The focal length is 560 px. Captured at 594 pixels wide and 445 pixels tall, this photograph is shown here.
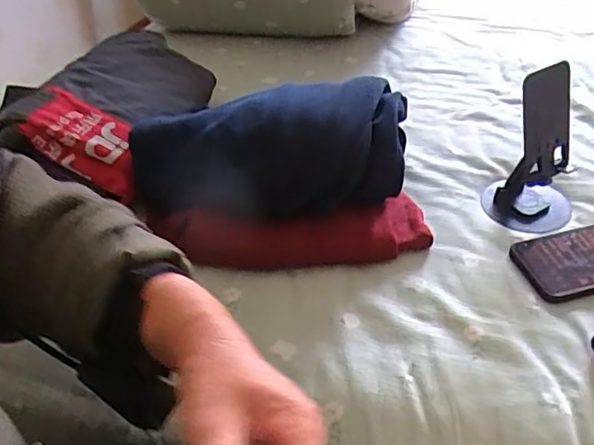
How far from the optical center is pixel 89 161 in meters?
0.576

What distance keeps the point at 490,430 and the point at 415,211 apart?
24.3cm

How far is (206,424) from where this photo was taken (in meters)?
0.264

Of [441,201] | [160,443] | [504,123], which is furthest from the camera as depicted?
[504,123]

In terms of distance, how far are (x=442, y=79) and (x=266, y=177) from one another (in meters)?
0.456

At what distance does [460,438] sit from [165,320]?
248mm

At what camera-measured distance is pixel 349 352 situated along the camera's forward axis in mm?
480

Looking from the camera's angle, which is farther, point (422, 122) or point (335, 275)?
point (422, 122)

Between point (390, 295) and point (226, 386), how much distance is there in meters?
0.273

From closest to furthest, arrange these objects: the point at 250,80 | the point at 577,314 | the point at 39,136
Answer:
the point at 577,314
the point at 39,136
the point at 250,80

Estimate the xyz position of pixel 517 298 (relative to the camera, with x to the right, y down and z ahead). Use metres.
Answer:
(0.206, 0.071, 0.519)

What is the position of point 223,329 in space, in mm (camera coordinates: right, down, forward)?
(-41, 61, 315)

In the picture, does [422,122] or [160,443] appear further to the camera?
[422,122]

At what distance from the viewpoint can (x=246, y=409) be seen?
0.895ft

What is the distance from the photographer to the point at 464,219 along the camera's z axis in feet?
2.007

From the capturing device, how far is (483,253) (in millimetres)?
568

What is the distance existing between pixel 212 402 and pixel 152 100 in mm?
469

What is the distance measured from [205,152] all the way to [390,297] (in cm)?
22.6

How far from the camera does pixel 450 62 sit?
0.929 m

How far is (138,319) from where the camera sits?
34.1 centimetres

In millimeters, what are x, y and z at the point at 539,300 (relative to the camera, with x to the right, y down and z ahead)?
(226, 73, 518)

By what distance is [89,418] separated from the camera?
0.470 meters

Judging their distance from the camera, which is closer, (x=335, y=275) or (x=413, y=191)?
(x=335, y=275)
